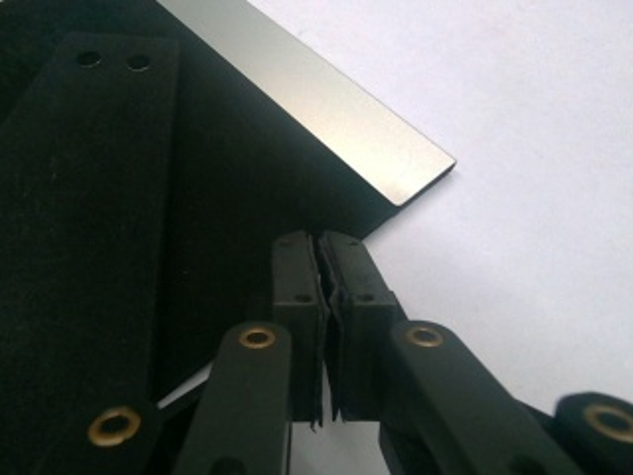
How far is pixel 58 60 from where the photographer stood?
121 millimetres

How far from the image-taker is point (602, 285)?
0.126m

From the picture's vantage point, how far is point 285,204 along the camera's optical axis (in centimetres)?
10.5

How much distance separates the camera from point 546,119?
0.518 feet

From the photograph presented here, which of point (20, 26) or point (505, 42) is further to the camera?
point (505, 42)

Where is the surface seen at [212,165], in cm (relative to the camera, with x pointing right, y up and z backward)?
(-2.7, 1.9, -11.0)

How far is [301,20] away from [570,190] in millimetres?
113

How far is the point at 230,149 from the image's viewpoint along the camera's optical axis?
0.114 m

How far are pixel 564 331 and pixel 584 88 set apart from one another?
10.2cm

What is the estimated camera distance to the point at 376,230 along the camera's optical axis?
116mm

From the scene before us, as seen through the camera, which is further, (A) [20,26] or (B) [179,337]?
(A) [20,26]

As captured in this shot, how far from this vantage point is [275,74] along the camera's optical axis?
140 mm

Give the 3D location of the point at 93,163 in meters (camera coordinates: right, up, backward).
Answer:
(-0.053, 0.018, -0.097)

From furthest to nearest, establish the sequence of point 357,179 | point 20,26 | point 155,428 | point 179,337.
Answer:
point 20,26
point 357,179
point 179,337
point 155,428

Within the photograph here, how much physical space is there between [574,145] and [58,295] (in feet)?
0.531

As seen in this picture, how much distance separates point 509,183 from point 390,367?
96mm

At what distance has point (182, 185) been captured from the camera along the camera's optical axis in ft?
0.342

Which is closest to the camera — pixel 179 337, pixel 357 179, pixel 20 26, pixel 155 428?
pixel 155 428

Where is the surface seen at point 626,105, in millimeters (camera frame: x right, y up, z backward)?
(112, 48, -167)

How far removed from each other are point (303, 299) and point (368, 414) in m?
0.023

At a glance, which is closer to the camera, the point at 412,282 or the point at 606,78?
the point at 412,282

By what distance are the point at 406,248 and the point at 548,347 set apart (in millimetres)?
43

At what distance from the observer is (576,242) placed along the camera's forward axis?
0.133 meters
